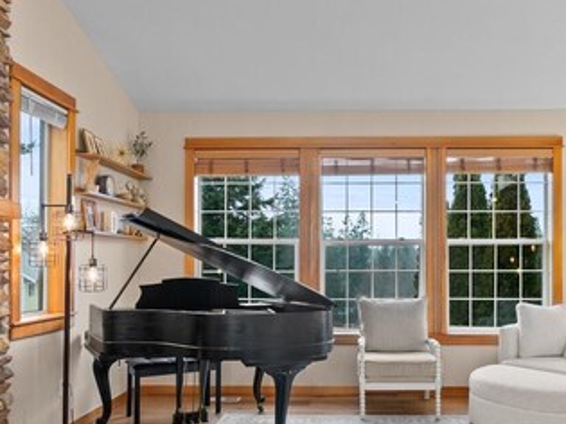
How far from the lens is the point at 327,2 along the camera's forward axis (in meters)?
4.19

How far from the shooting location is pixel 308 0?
13.7 feet

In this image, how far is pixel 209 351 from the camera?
3387 mm

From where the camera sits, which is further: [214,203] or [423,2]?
[214,203]

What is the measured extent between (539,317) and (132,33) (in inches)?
157

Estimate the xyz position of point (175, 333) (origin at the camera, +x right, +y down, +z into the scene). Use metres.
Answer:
(-0.64, 0.74, 3.52)

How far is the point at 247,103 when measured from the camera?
213 inches

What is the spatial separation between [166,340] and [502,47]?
3.32 meters

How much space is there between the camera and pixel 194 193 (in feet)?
18.3

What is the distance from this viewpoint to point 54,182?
4237 mm

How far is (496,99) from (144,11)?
303 cm

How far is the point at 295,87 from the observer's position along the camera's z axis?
515cm

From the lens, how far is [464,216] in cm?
534

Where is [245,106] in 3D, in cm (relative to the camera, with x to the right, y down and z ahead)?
(-33, -96, 547)

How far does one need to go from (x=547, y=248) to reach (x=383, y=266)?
155 centimetres

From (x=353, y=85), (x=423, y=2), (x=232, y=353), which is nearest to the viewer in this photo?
(x=232, y=353)

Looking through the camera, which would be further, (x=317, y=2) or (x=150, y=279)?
(x=150, y=279)

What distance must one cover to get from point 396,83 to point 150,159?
94.3 inches

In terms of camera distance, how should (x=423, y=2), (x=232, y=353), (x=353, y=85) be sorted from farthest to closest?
(x=353, y=85) → (x=423, y=2) → (x=232, y=353)

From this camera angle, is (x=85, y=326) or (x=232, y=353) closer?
(x=232, y=353)

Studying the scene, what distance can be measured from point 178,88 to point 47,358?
2.55 meters

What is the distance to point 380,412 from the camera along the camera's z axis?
4581 millimetres

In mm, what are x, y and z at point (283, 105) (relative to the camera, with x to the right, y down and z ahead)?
(20, -970, 5410)
